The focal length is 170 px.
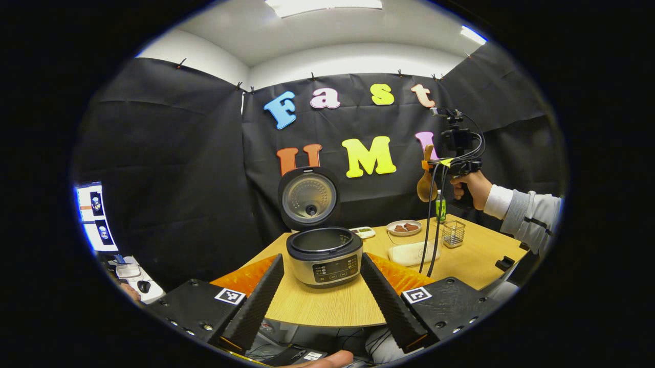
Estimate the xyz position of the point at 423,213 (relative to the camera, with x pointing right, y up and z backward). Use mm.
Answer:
(700, -233, -1013)

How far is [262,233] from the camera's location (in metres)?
1.093

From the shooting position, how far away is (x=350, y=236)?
482mm

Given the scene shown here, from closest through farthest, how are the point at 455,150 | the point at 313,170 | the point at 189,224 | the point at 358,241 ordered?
1. the point at 455,150
2. the point at 358,241
3. the point at 313,170
4. the point at 189,224

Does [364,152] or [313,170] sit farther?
[364,152]

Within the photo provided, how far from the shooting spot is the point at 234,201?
0.944 m

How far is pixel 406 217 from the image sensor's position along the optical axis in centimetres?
102.9

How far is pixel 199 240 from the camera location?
0.676 m

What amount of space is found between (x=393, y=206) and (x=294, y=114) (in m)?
1.030

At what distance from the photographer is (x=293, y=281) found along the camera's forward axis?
0.433 meters

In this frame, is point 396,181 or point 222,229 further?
point 396,181

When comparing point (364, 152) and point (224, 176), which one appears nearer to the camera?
point (224, 176)

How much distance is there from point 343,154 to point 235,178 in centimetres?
75.1

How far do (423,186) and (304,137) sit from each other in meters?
0.889

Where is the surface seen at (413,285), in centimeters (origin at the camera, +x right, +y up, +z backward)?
(5.7, -7.6, -7.7)

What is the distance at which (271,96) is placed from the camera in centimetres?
107.9

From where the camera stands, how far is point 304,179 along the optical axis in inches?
21.10

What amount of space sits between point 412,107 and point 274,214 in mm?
1394

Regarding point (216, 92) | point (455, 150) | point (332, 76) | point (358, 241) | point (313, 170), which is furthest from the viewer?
point (332, 76)

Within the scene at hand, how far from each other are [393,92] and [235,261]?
1824mm

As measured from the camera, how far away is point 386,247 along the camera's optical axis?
631 millimetres

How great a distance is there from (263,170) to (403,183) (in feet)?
3.167

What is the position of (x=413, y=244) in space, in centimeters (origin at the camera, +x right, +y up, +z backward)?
(34.6, -26.7, -54.4)
